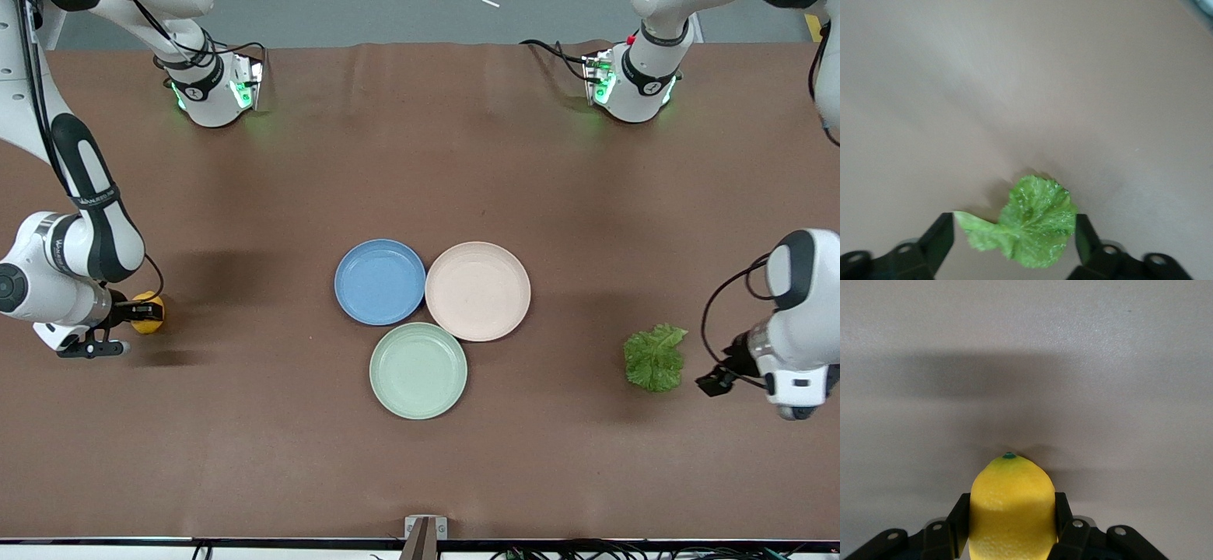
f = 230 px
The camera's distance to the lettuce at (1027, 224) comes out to 302 mm.
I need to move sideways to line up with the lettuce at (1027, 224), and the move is 9 mm right.
